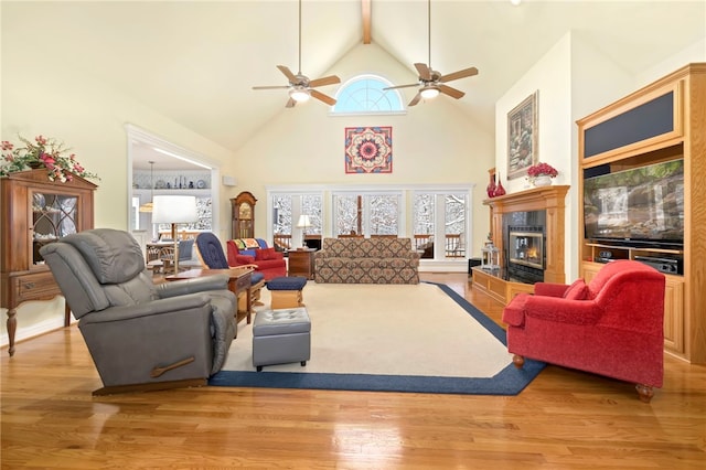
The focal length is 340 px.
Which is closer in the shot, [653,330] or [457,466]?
[457,466]

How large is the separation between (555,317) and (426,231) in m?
6.68

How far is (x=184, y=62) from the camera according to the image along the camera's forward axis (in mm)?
5141

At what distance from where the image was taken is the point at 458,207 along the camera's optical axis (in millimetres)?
8953

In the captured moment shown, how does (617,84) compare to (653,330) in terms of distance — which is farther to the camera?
(617,84)

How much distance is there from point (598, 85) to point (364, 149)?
5529 mm

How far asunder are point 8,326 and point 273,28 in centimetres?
528

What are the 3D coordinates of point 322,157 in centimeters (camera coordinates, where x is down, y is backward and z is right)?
(-210, -908, -82)

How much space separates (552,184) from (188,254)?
7.17 meters

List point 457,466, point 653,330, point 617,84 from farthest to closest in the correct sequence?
1. point 617,84
2. point 653,330
3. point 457,466

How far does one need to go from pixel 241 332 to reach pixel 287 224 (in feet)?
19.1

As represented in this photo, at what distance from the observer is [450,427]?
193 centimetres

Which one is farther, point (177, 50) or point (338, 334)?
point (177, 50)

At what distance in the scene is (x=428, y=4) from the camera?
206 inches

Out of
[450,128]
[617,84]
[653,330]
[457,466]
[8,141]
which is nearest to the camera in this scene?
[457,466]

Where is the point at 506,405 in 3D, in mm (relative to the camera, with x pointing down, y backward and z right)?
(1099, -2166, 992)

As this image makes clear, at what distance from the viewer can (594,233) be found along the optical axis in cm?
396

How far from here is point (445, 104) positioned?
28.6 feet

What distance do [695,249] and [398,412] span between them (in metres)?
2.85

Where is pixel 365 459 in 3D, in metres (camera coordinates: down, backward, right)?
(1.11, -1.67, 0.06)

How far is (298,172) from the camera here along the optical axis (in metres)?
9.11

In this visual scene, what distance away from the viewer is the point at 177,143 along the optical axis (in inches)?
249

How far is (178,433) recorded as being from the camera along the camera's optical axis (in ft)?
6.16
